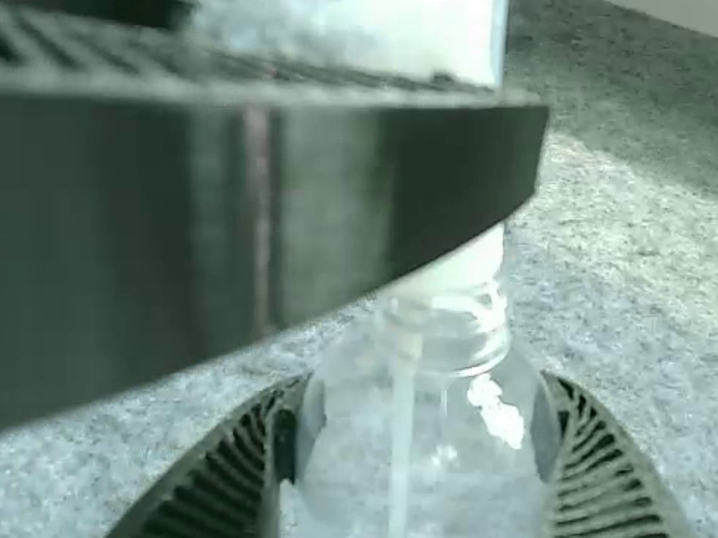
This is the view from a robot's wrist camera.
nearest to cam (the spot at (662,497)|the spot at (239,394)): The spot at (662,497)
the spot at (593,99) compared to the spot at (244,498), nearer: The spot at (244,498)
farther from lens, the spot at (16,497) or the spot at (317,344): The spot at (317,344)
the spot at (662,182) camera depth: 0.289 m
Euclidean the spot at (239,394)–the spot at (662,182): 0.205 m
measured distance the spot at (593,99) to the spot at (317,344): 0.209 m
